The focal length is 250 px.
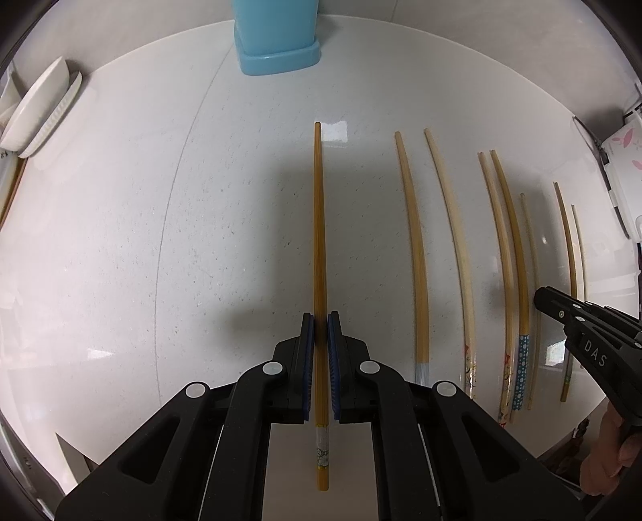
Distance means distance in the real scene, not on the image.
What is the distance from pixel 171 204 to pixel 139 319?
82 millimetres

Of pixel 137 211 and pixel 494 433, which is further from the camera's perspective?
pixel 137 211

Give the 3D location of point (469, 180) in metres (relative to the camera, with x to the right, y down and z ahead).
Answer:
(0.119, -0.066, 0.160)

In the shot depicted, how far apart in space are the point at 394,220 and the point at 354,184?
3.5 cm

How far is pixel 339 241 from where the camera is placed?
14.6 cm

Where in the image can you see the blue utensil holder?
(277,41)

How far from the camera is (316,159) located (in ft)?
0.51

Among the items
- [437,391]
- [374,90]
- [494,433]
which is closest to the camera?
[494,433]

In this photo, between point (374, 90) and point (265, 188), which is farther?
point (374, 90)

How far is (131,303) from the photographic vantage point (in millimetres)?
133

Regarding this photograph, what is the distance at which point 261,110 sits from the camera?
162 mm

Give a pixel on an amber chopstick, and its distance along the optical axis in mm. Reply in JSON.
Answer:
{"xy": [318, 240], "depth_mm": 146}

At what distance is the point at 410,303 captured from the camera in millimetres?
142

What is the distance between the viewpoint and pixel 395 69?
0.18 metres

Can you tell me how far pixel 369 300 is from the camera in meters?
0.14

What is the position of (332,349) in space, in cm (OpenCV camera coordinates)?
(0.5, 3.2, 8.8)

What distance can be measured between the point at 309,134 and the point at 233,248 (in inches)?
3.79

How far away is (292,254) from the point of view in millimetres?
144

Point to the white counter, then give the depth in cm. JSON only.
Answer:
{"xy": [161, 240], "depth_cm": 14.1}

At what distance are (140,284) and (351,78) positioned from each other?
238 millimetres
